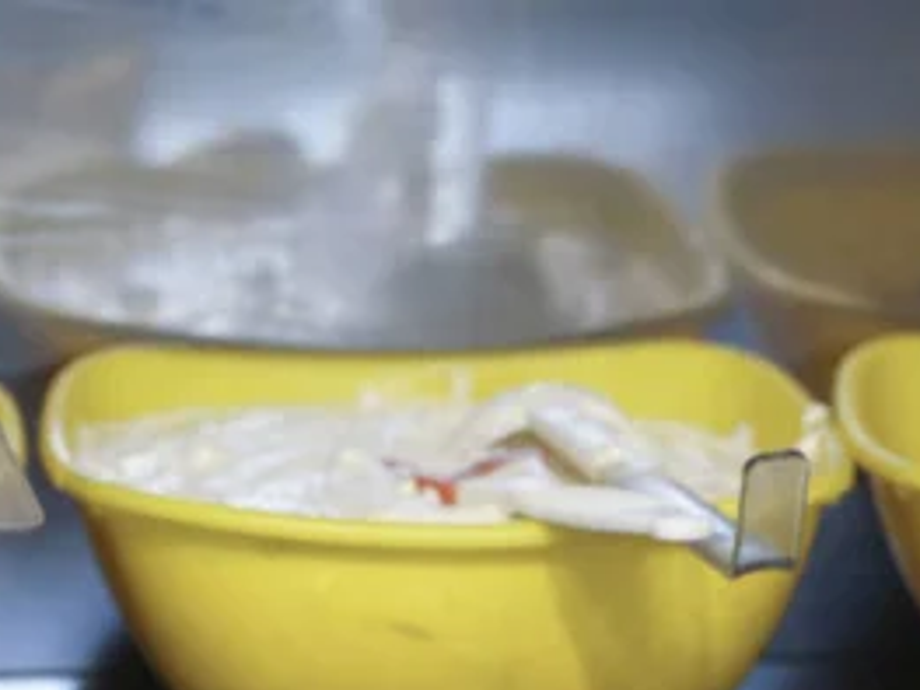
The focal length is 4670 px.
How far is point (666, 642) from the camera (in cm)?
137.5
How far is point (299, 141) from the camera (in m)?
1.53
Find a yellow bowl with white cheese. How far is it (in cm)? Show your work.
Location: (428, 593)
Opposite edges: (99, 558), (778, 621)
Size in pixels = sqrt((778 - 99)^2 + (621 - 558)^2) = 682 px
True size: about 20.2 cm
Distance = focal length * true size / size in pixels = 4670 * 20.2 / 682 = 138.3 cm
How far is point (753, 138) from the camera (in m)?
1.55
